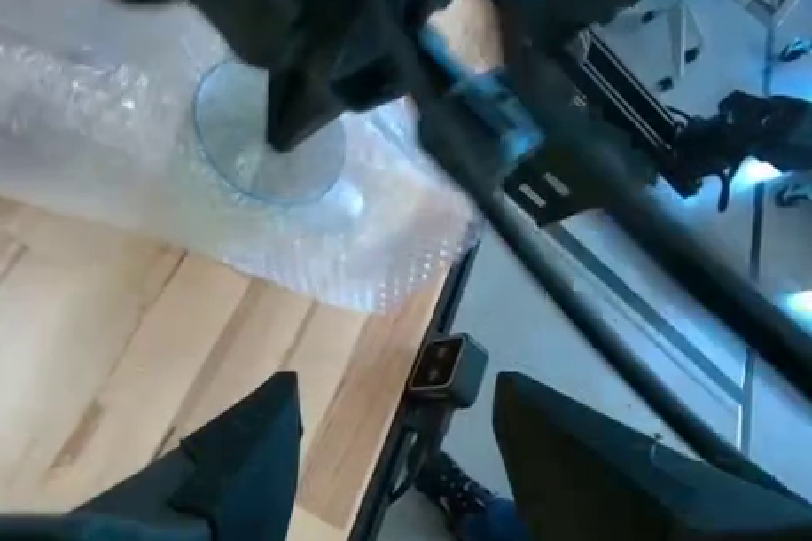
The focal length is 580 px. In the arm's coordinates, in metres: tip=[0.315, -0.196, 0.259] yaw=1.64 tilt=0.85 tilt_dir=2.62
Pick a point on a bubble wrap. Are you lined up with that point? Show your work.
Bubble wrap: at (11, 86)
Spot straight below the gripper: (125, 465)
Gap right in the image ~ -0.091 m
Gap up in the image ~ 0.214 m
Image right, in the arm's axes = (cos(yaw), sin(yaw)) = (cos(1.64), sin(1.64)) = (-0.069, 0.998)
Image up, in the arm's axes = (-sin(yaw), cos(yaw)) = (-0.998, -0.069)
Move = gap right * image right + gap up * image up = -0.091 * (-0.069, 0.998) + 0.214 * (-0.998, -0.069) = (-0.207, -0.106) m
Target = tip + move = (0.315, -0.196) + (-0.207, -0.106) = (0.108, -0.302) m
Length of the move = sqrt((-0.207)**2 + (-0.106)**2) = 0.233 m
Lined up (within 0.02 m)? 0.233 >= 0.02, so no
